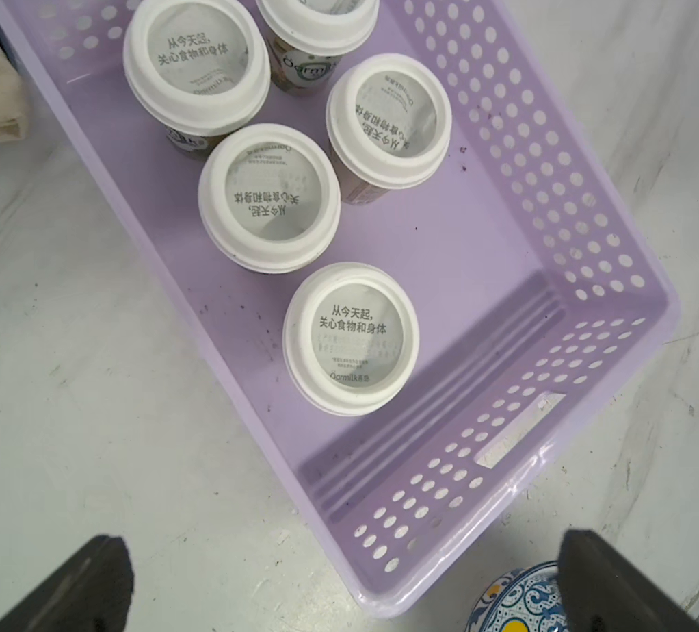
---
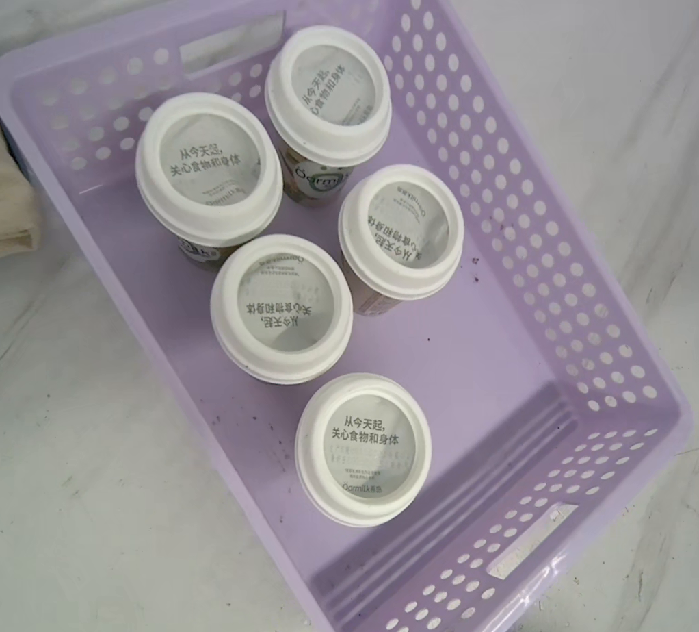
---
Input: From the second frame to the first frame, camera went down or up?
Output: Down.
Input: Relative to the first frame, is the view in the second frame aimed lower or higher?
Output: Higher.
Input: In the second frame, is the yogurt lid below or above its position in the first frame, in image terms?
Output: Below.
